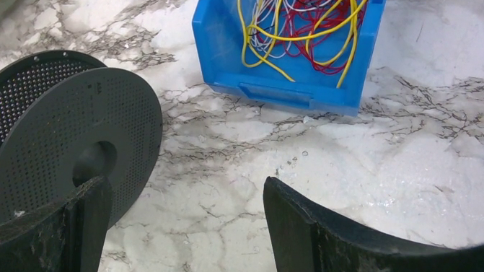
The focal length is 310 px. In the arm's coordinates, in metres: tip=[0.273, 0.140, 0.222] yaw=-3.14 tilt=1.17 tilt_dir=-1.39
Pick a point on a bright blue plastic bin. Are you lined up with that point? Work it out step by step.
Bright blue plastic bin: pixel (257, 84)
Where the gripper would land if lowered vertically: (271, 207)
Error right in the image ≈ 0.006 m, after correcting for the viewing angle (in raw pixels, the point is left of the landing spot)
Error up in the image ≈ 0.115 m
Image right, in the arm's axes = (cos(yaw), sin(yaw)) = (cos(-3.14), sin(-3.14)) = (-1.000, -0.002)
Image up, in the arm's axes = (-sin(yaw), cos(yaw)) = (0.002, -1.000)
Move = error right · image right + error up · image up = 0.006 · (-1.000, -0.002) + 0.115 · (0.002, -1.000) = (-0.006, -0.115) m
New position = tip + move = (0.273, 0.140) + (-0.006, -0.115) = (0.267, 0.025) m
Length of the move = √((-0.006)² + (-0.115)²) = 0.115 m
Lined up (within 0.02 m)? 0.115 ≥ 0.02, so no
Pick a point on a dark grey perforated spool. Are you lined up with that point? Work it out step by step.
Dark grey perforated spool: pixel (88, 128)
Where the gripper would land if lowered vertically: (271, 207)
Error right in the image ≈ -0.126 m
Error up in the image ≈ 0.064 m
Image right, in the arm's axes = (cos(yaw), sin(yaw)) = (cos(-3.14), sin(-3.14)) = (-1.000, -0.002)
Image up, in the arm's axes = (-sin(yaw), cos(yaw)) = (0.002, -1.000)
Move = error right · image right + error up · image up = -0.126 · (-1.000, -0.002) + 0.064 · (0.002, -1.000) = (0.126, -0.064) m
New position = tip + move = (0.273, 0.140) + (0.126, -0.064) = (0.399, 0.076) m
Length of the move = √(0.126² + (-0.064)²) = 0.141 m
Lined up (within 0.02 m)? 0.141 ≥ 0.02, so no
